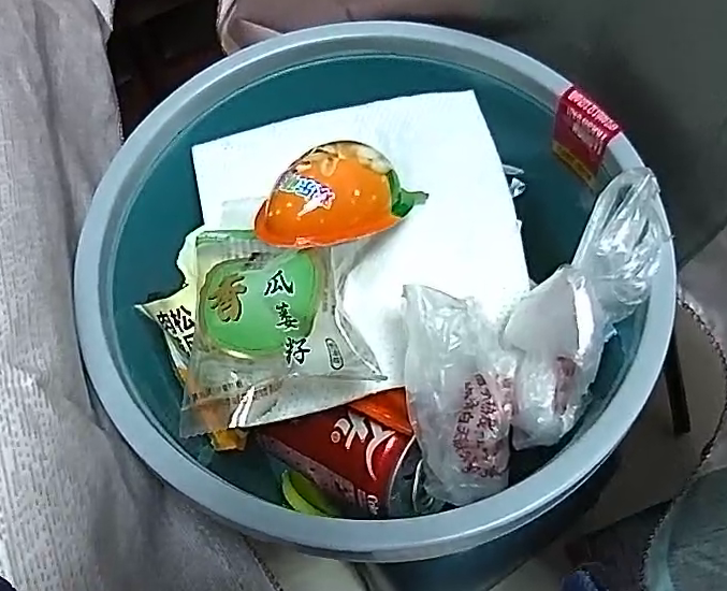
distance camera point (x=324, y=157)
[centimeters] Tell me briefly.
Seen from the camera, point (x=324, y=157) lies at a depth of 23.9 cm.
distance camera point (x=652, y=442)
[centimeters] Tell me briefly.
Seen from the camera, point (x=652, y=442) lies at a depth of 62.5 cm.
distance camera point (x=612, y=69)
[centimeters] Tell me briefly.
Seen from the camera, point (x=612, y=69) lies at a depth of 26.8 cm.
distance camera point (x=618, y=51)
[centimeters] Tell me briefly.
Seen from the camera, point (x=618, y=51) lies at a depth of 25.8 cm.
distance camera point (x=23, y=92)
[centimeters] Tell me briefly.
Seen from the camera, point (x=23, y=92) lies at a depth of 23.8 cm.
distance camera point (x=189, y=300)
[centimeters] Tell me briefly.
Seen from the camera, point (x=189, y=300) lies at a depth of 25.0 cm.
